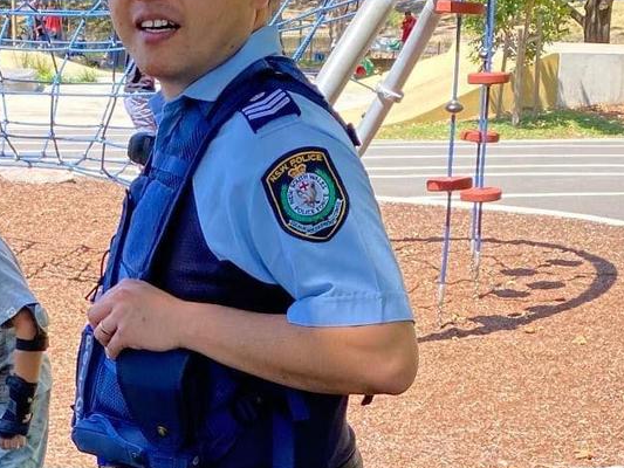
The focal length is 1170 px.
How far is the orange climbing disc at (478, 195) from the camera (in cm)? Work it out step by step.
Edges: (459, 195), (502, 194)
Actual size ≈ 26.9 cm
Size in the image = √((502 - 459)² + (195 - 194)²) = 43 px
Depth = focal length × actual size / size in the image = 1170 × 26.9 / 43 = 731.9 cm
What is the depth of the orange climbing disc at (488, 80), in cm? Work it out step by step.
Edges: (467, 78), (509, 80)
Actual size ≈ 26.5 cm
Size in the image = √((509 - 467)² + (80 - 78)²) = 42 px
Depth = focal length × actual size / size in the image = 1170 × 26.5 / 42 = 738.2 cm
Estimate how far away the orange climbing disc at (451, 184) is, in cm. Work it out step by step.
Edges: (425, 184), (472, 184)
Actual size ≈ 28.6 cm
Size in the image = 472 - 425 = 47 px
Depth = focal length × actual size / size in the image = 1170 × 28.6 / 47 = 712.0 cm
